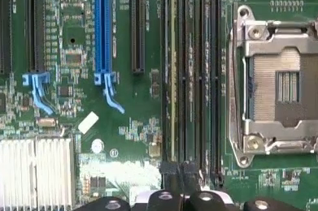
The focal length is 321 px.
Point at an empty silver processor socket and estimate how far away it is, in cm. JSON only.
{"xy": [286, 83], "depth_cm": 20.4}
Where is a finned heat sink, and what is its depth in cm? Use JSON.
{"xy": [33, 172], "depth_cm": 18.9}
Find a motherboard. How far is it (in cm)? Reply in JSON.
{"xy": [74, 50], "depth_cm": 19.8}
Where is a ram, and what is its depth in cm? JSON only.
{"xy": [172, 66], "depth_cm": 20.0}
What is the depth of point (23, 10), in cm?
19.5
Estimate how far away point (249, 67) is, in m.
0.202
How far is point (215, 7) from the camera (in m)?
0.200
